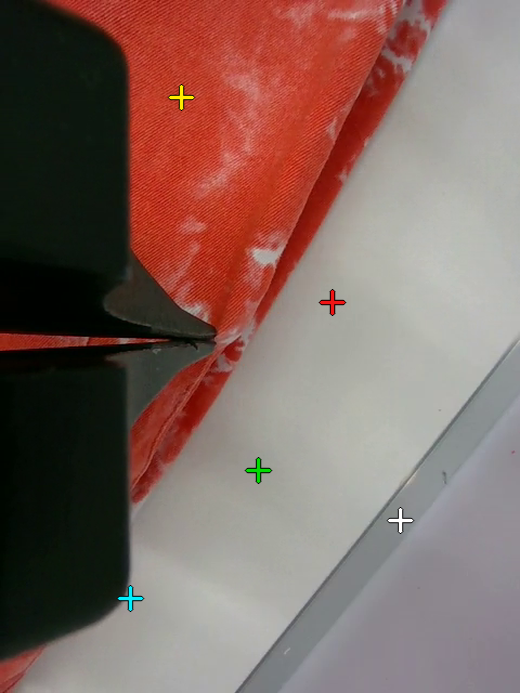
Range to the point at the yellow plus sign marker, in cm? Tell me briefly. Close to 17.2 cm.
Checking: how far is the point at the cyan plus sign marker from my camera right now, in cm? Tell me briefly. Roughly 22.6 cm.
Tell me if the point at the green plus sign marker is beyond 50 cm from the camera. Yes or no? no
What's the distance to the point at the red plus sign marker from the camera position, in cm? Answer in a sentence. It's 20.9 cm away.
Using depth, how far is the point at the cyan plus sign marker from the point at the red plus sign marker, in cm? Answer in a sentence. I'd say 19.0 cm.
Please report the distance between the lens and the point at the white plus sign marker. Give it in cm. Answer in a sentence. The camera is 24.0 cm from the point at the white plus sign marker.
